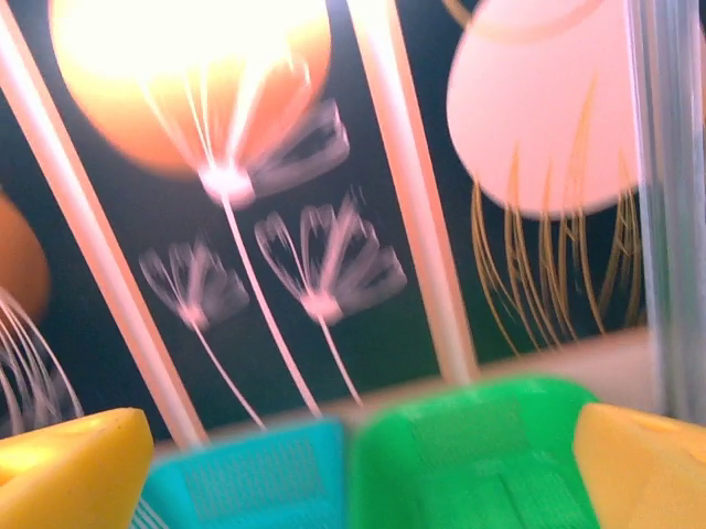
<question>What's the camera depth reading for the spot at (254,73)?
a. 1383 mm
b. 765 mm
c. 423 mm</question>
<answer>c. 423 mm</answer>
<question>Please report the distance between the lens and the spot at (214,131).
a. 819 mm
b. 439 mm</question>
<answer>b. 439 mm</answer>
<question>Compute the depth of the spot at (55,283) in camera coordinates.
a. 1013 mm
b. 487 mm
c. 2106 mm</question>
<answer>b. 487 mm</answer>
